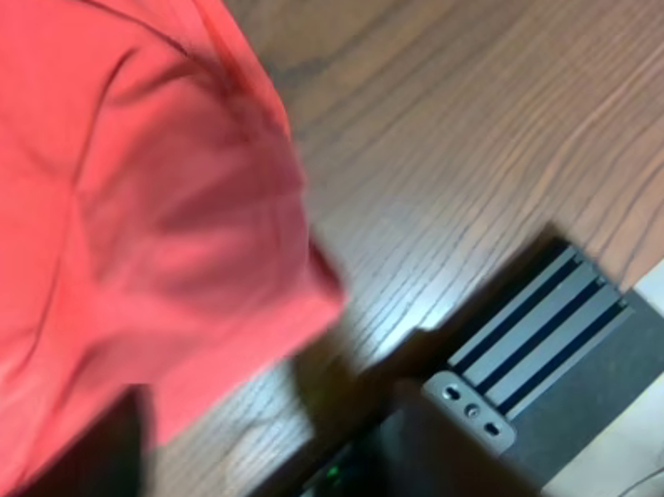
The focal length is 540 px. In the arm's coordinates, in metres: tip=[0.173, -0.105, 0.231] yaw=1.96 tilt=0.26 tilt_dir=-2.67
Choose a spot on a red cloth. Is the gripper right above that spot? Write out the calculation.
Red cloth: at (27, 242)
Spot straight below the gripper: (279, 218)
Error right in the image ≈ -0.160 m
Error up in the image ≈ -0.018 m
Image right, in the arm's axes = (cos(yaw), sin(yaw)) = (cos(1.96), sin(1.96)) = (-0.379, 0.925)
Image up, in the arm's axes = (-sin(yaw), cos(yaw)) = (-0.925, -0.379)
Move = error right * image right + error up * image up = -0.160 * (-0.379, 0.925) + (-0.018) * (-0.925, -0.379) = (0.077, -0.141) m
Target = tip + move = (0.173, -0.105) + (0.077, -0.141) = (0.250, -0.246) m
Distance to move = sqrt(0.077^2 + (-0.141)^2) = 0.161 m
Lined up (within 0.02 m)? 0.161 >= 0.02, so no
